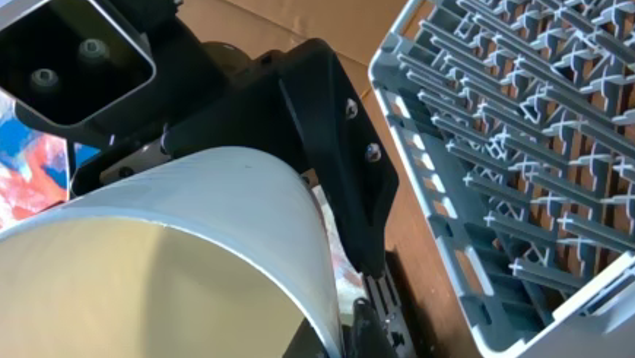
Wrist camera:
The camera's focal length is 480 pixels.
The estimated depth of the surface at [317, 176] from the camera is 15cm.
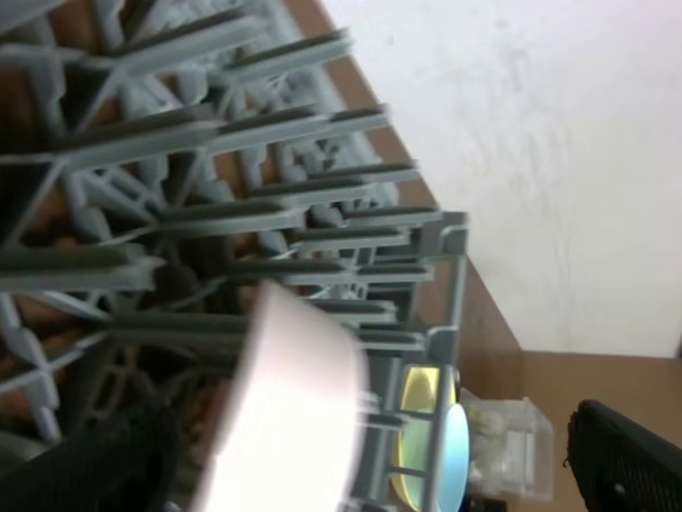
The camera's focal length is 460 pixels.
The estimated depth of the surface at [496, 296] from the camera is 91cm.
